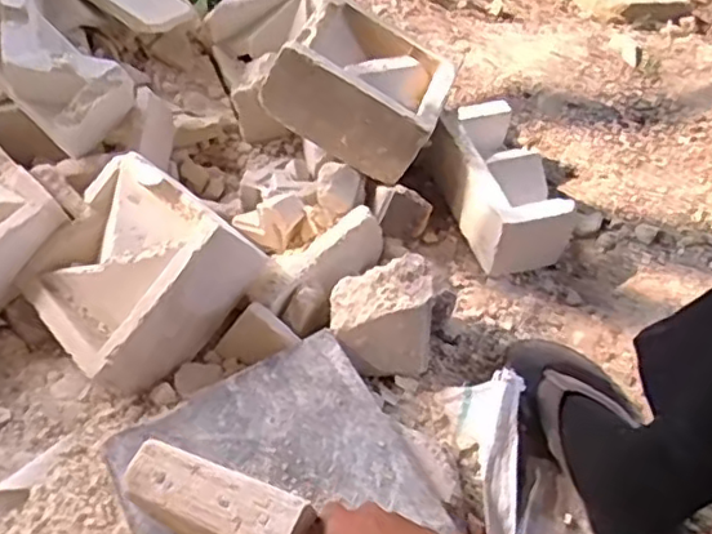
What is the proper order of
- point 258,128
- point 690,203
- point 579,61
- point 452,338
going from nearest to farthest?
point 452,338 → point 690,203 → point 258,128 → point 579,61

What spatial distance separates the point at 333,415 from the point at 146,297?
221mm

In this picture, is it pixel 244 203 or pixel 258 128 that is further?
pixel 258 128

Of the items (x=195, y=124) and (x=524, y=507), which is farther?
(x=195, y=124)

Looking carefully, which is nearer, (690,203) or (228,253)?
(228,253)

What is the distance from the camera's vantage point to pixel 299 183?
941 mm

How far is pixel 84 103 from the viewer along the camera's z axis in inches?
33.41

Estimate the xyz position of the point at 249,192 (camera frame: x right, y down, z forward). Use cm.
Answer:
(-13.4, -9.4, 93.1)

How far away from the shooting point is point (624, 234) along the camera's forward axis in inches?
35.98

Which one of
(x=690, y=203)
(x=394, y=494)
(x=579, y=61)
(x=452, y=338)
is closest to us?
(x=394, y=494)

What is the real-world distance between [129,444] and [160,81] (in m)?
0.581

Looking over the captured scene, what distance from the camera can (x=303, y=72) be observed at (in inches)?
33.25

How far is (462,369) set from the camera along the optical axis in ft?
2.692

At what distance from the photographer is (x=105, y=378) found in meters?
0.737

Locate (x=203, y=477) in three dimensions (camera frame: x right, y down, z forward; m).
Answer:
(-0.113, 0.156, 0.555)

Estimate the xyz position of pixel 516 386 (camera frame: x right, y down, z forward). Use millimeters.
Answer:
(156, 116, 720)

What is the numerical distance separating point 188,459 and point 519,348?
39.0cm

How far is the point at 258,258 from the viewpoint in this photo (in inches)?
30.83

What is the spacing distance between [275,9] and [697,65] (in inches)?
26.56

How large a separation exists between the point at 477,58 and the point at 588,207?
0.332 metres

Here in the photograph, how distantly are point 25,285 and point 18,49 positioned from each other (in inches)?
10.52

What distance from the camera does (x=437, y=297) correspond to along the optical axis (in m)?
0.805

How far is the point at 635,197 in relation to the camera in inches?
37.64
